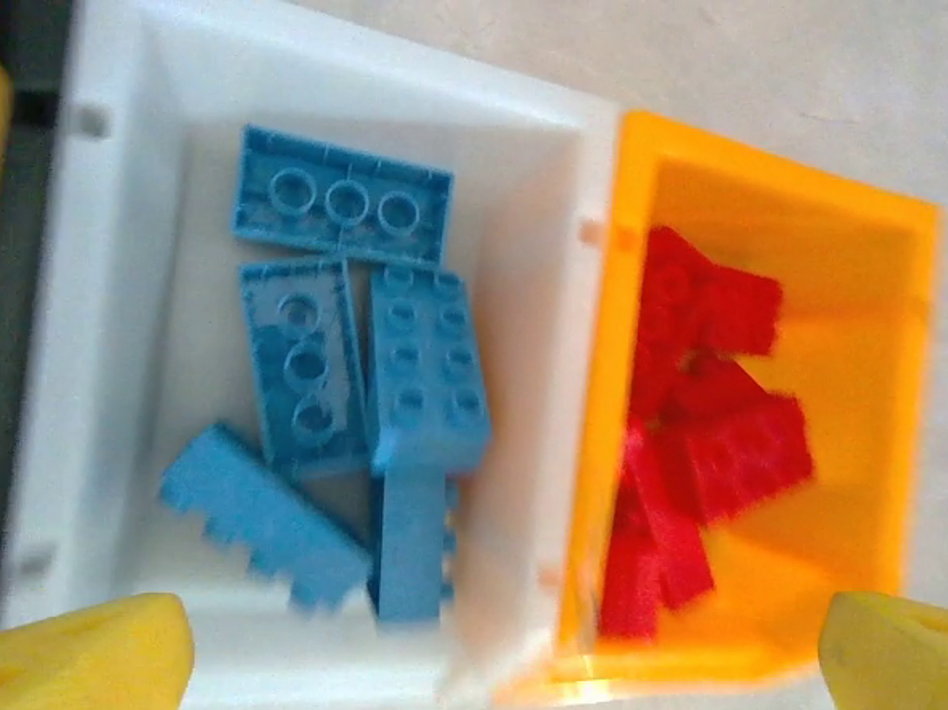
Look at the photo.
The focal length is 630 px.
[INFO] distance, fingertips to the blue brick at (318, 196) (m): 0.146
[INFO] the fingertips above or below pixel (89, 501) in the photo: below
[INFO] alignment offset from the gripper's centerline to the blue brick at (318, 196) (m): 0.055 left, 0.041 up
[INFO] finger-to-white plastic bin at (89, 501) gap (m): 0.099
